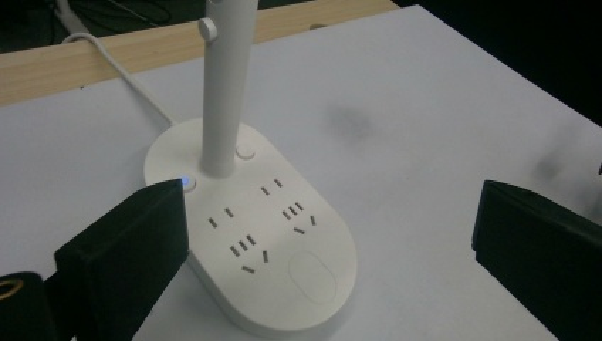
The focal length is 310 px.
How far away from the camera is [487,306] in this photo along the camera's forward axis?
0.829ft

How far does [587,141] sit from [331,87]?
0.397 metres

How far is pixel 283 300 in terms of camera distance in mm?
183

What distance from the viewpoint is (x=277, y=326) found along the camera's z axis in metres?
0.175

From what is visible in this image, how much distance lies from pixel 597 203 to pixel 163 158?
483 mm

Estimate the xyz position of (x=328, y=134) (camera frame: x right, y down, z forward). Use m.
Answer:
(0.029, -0.038, 0.322)

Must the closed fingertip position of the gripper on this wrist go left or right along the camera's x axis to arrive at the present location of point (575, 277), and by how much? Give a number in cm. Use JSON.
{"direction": "right", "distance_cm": 4.7}

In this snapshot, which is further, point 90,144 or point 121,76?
point 121,76

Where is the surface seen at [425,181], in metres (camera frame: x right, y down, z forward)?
(0.128, 0.011, 0.319)

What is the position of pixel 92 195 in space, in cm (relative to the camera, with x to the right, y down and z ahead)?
(-15.1, 1.8, 22.2)

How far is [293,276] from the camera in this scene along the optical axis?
19.4 centimetres

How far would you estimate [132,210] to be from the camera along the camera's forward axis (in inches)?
2.75

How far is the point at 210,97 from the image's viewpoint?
0.166 meters

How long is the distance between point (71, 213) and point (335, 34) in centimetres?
38.8

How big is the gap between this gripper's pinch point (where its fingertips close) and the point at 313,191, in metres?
0.123

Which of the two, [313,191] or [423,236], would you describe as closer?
[313,191]

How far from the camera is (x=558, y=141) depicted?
1.417ft

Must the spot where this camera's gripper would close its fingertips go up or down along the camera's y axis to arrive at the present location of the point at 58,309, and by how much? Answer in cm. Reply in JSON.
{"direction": "down", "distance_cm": 1.8}

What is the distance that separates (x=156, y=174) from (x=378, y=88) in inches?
11.38

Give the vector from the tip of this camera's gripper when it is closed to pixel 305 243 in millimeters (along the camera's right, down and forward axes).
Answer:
(-6, 42, 95)

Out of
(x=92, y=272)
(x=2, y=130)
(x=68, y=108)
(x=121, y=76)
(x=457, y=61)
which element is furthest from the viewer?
(x=457, y=61)

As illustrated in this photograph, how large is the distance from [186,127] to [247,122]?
74 millimetres

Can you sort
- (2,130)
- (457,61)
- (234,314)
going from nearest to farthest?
(234,314)
(2,130)
(457,61)

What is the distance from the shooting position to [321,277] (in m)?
0.197

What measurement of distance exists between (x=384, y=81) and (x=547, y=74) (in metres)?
0.712

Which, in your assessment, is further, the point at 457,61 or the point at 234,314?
the point at 457,61

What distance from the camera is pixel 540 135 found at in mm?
428
